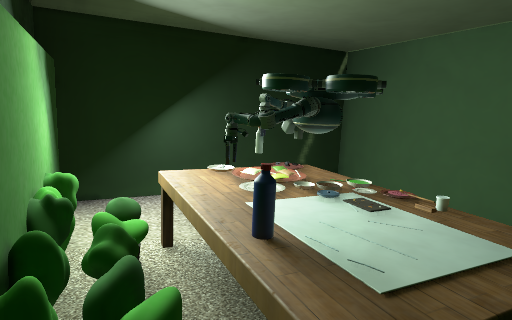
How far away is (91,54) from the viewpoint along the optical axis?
4224mm

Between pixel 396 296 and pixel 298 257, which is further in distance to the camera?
pixel 298 257

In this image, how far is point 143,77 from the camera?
4.536m

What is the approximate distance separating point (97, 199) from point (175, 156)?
119.9 cm

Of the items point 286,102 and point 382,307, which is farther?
point 286,102

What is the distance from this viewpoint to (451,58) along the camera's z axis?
4.275 meters

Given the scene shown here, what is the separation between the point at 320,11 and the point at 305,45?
1975 mm

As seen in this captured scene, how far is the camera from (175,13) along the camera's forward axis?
3944 millimetres

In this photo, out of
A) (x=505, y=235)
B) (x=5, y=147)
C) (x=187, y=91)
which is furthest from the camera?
(x=187, y=91)

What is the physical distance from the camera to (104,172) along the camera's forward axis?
4.513 m

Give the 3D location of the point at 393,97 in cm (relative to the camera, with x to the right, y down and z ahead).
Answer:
(211.9, -96.3, 511.7)

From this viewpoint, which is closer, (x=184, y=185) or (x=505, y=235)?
(x=505, y=235)

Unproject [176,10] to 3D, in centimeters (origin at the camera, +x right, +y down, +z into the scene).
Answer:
(-91.4, -171.8, 381.5)

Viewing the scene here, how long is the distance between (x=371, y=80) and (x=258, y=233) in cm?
86.7

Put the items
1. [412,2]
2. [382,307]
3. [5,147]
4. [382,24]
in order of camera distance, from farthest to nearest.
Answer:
[382,24] > [412,2] > [5,147] > [382,307]

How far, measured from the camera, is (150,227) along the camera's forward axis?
3615 millimetres

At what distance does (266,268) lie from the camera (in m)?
1.301

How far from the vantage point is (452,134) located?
4292 mm

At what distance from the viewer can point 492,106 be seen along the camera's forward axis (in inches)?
151.69

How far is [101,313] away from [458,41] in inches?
187.36

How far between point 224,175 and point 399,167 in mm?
3208

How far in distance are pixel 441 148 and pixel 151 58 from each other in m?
4.099

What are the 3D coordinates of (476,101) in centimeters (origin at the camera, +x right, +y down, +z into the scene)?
(266.5, -70.7, 401.2)
